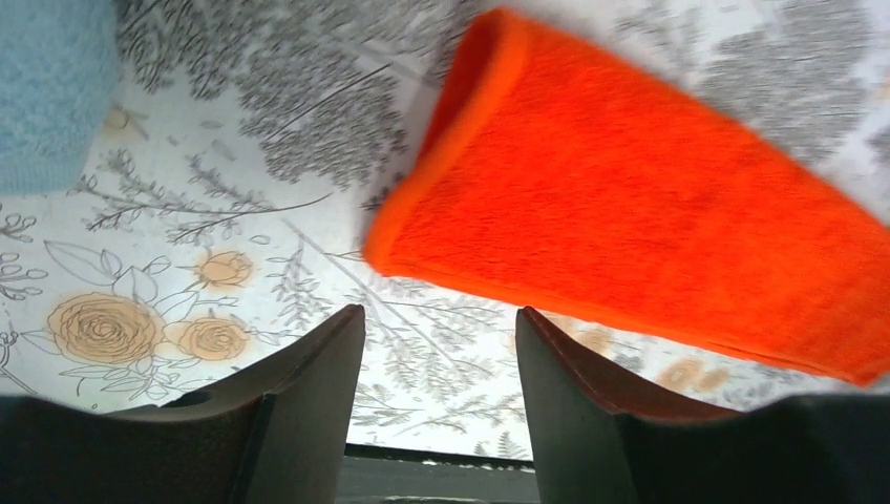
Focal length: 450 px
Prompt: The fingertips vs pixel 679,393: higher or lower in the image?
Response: Higher.

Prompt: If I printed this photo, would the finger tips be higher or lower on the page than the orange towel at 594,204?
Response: Lower.

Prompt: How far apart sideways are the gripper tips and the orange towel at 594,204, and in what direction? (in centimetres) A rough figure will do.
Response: Right by 7 cm.

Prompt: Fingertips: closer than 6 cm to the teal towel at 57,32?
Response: No.

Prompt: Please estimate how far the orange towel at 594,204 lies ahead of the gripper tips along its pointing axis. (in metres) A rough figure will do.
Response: Approx. 0.08 m.

